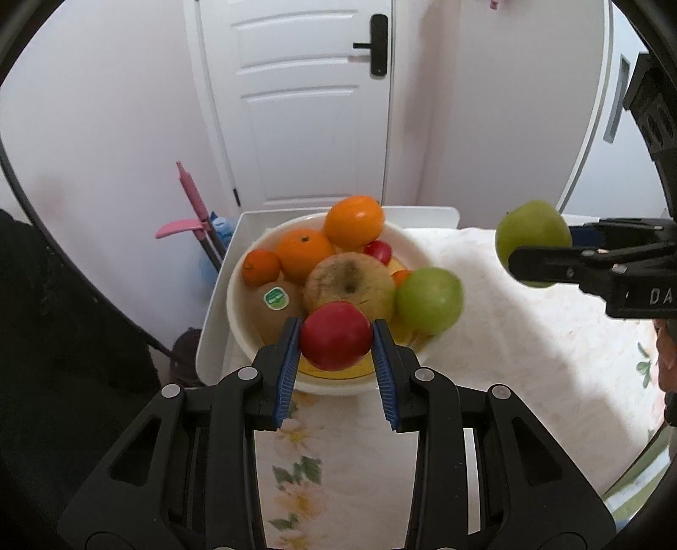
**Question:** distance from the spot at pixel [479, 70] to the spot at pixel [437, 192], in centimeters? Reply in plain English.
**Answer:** Straight-line distance, the spot at pixel [479, 70] to the spot at pixel [437, 192]: 58.1 centimeters.

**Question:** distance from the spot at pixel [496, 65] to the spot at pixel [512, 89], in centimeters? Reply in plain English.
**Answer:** Straight-line distance, the spot at pixel [496, 65] to the spot at pixel [512, 89]: 9.9 centimeters.

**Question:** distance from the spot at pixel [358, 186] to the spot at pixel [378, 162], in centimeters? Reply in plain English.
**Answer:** Straight-line distance, the spot at pixel [358, 186] to the spot at pixel [378, 162]: 16.2 centimeters.

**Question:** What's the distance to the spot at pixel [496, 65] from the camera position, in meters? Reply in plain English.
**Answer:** The spot at pixel [496, 65] is at a depth of 0.439 meters.

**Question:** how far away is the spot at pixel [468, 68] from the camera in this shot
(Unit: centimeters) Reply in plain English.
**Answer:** Seen from the camera, the spot at pixel [468, 68] lies at a depth of 58.1 centimeters.

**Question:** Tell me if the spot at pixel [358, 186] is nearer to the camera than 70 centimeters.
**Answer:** No

